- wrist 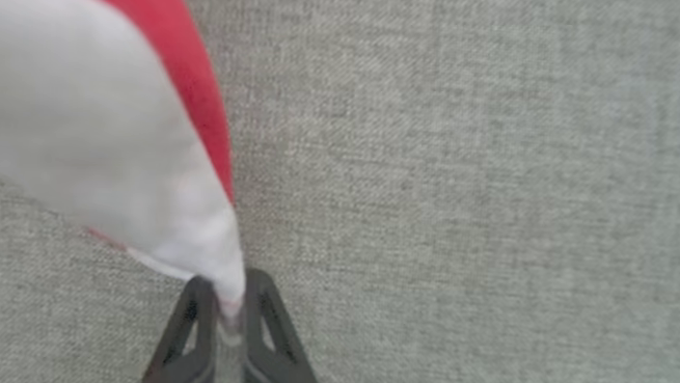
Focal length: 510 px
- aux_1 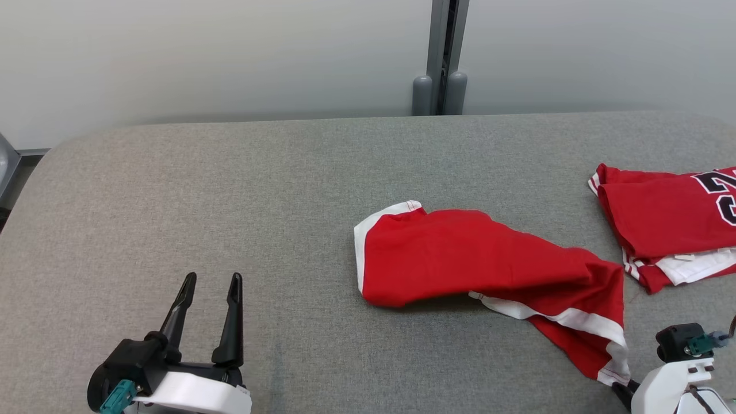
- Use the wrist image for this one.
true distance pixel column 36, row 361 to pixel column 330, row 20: 9.3 cm
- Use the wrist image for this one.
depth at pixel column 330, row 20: 10.9 cm
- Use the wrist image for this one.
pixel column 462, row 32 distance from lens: 11.2 cm
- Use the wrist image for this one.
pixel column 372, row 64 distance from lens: 10.9 cm
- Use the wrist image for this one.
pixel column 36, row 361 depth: 9.4 cm
